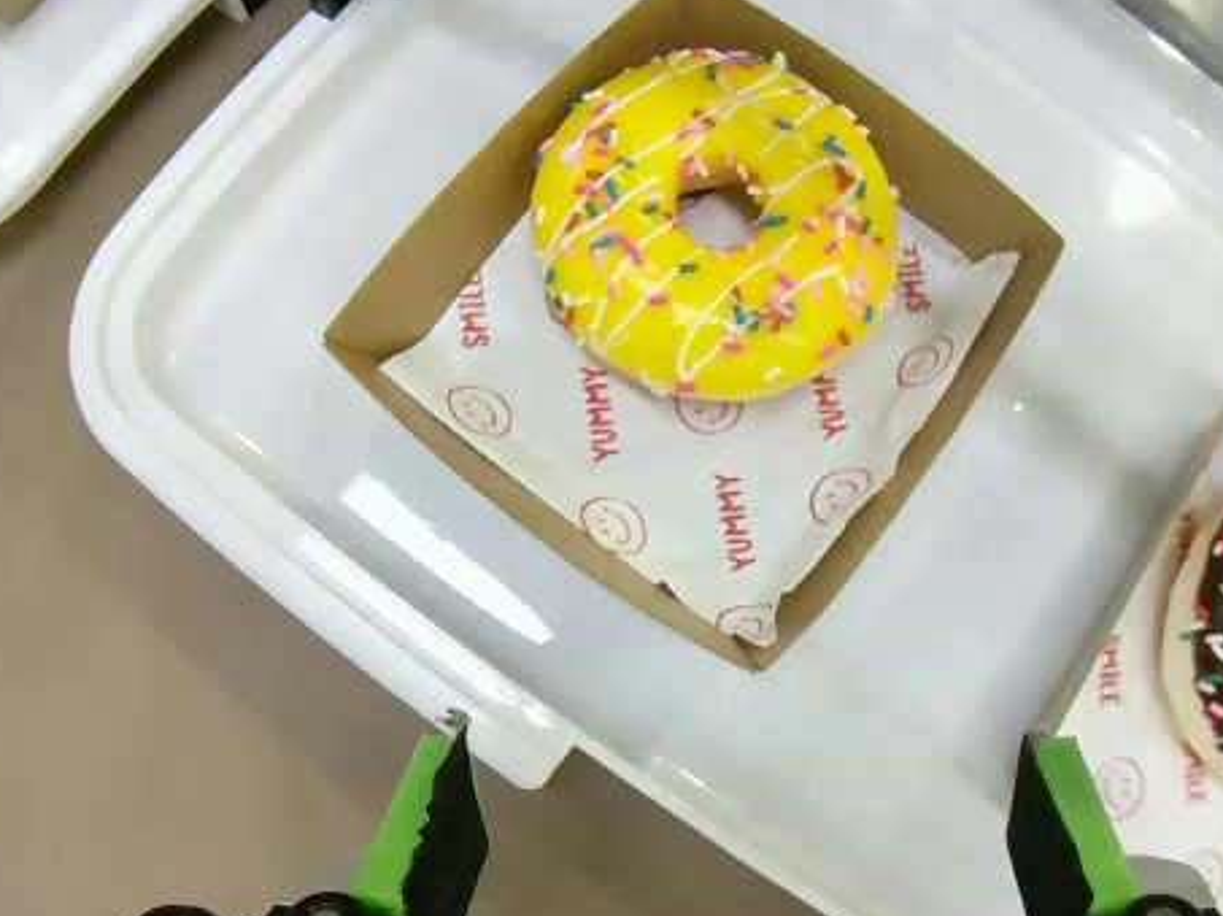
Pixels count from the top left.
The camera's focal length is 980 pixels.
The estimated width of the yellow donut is 3.5 in.
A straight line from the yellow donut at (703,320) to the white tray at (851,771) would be 4.6 in long.
